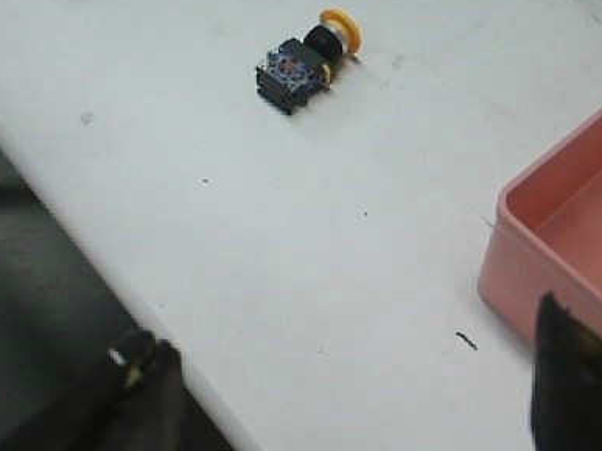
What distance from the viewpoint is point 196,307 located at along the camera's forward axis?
455mm

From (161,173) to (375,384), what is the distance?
192 mm

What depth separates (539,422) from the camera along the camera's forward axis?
0.373 ft

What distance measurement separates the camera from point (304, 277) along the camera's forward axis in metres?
0.467

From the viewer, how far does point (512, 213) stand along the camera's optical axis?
0.414 m

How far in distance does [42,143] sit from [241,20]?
0.171 meters

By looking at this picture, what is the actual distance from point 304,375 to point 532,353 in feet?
0.438

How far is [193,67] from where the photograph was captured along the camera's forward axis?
545 millimetres

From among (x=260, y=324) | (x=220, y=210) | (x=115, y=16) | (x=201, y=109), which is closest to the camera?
(x=260, y=324)

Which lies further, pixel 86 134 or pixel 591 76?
pixel 591 76

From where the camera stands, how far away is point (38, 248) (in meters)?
1.353

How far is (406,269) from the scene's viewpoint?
472mm

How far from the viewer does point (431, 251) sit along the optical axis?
47.9 cm

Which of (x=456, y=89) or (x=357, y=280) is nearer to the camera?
(x=357, y=280)

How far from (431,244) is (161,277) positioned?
16.7 centimetres

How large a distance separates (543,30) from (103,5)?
335mm

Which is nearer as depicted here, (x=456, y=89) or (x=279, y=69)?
(x=279, y=69)

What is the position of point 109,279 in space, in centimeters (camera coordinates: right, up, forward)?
(-11.4, -3.1, 46.7)

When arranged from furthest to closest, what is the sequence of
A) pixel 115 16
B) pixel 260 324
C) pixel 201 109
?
1. pixel 115 16
2. pixel 201 109
3. pixel 260 324

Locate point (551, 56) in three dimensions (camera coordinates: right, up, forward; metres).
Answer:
(0.188, 0.127, 0.563)

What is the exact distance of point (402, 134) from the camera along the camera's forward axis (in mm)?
524

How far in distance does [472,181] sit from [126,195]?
22.5 cm

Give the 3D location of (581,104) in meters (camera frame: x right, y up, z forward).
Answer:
(0.201, 0.086, 0.539)
